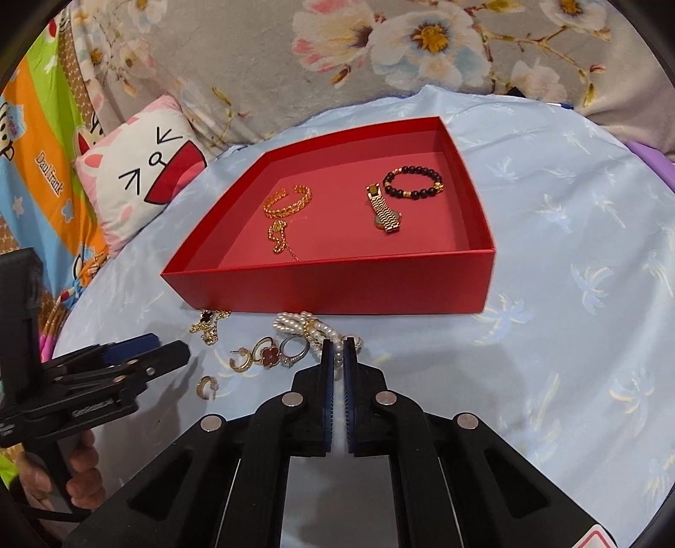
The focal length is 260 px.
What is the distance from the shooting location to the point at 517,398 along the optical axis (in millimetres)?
99

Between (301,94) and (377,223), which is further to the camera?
(301,94)

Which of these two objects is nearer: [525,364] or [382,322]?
[525,364]

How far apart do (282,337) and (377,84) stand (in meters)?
0.505

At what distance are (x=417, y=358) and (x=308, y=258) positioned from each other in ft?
0.403

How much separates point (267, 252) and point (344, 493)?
0.207 m

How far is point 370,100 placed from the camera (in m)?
0.442

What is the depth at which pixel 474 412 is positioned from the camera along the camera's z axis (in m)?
0.104

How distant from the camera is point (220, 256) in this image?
0.256m

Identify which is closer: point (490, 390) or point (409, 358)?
point (490, 390)

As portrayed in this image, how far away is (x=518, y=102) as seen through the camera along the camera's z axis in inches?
10.98

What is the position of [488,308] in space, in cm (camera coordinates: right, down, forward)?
(8.9, 1.5, 13.8)

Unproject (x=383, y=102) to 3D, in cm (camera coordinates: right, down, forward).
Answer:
(8.7, -35.4, 41.6)

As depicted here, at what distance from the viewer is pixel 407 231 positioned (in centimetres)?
20.3

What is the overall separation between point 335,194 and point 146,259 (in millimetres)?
336

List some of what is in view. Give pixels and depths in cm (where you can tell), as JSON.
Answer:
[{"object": "red box", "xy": [337, 290], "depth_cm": 14.7}, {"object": "gold watch", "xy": [385, 210], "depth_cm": 21.6}, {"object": "dark bead bracelet", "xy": [414, 181]}, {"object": "pearl strand", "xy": [307, 329]}]

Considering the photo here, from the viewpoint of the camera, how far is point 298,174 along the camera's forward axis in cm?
34.6

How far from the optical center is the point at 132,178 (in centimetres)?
43.5
